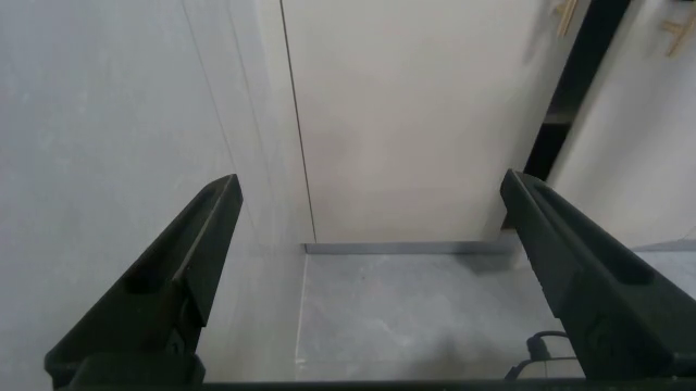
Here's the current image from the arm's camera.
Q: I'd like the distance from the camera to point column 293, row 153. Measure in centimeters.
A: 61.5 centimeters
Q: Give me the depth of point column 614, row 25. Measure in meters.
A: 0.481 meters
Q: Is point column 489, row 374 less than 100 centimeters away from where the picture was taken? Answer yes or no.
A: yes
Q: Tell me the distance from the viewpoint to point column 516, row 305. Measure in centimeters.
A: 79.1 centimeters
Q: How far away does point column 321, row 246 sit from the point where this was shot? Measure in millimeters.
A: 884 millimeters
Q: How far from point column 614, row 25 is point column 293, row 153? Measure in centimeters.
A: 50.7 centimeters
